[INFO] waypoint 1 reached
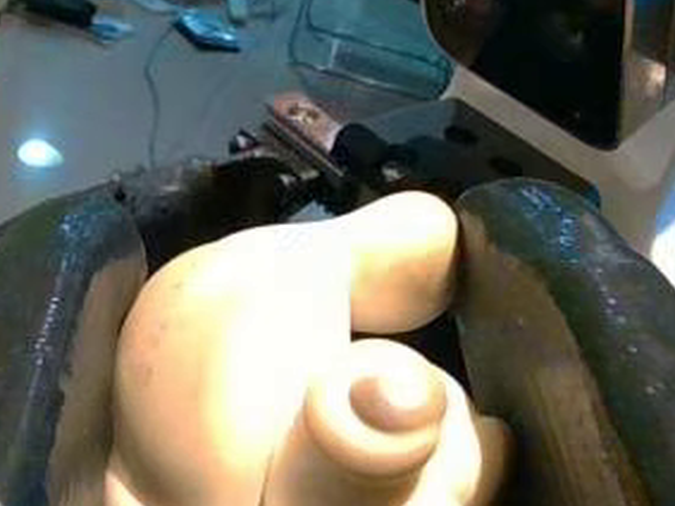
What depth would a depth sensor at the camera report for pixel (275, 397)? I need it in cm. 8.5 centimetres
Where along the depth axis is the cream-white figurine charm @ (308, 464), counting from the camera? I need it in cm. 8.2 centimetres
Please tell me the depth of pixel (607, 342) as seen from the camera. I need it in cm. 7.4 centimetres
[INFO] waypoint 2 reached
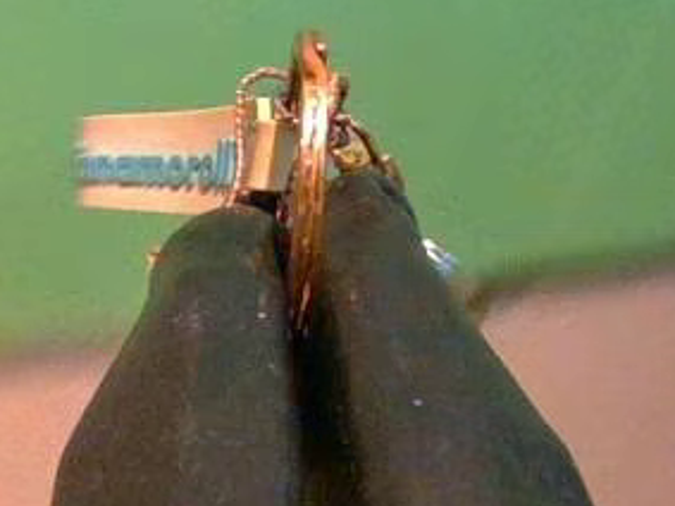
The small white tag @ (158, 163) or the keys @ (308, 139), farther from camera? the small white tag
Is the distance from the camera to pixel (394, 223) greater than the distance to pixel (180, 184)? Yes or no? no
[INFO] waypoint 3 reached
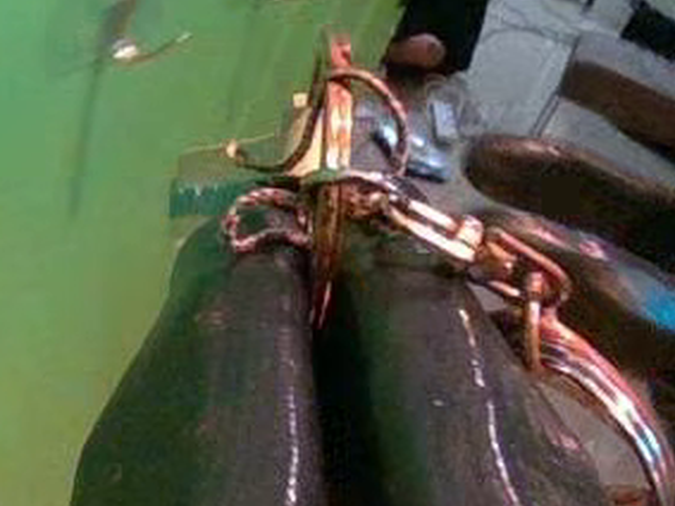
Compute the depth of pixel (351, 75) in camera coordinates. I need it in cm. 10.3 centimetres
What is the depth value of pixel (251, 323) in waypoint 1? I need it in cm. 8.7 centimetres
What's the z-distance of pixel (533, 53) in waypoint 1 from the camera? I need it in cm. 14.9 centimetres
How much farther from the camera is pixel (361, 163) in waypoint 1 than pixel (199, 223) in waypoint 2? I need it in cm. 8.3 centimetres
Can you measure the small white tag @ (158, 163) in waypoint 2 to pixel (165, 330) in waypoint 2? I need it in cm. 5.4 centimetres
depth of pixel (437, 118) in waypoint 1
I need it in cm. 17.1 centimetres
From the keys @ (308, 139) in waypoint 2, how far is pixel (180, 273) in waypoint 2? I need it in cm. 2.2 centimetres
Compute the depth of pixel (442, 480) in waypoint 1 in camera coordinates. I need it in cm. 8.1 centimetres
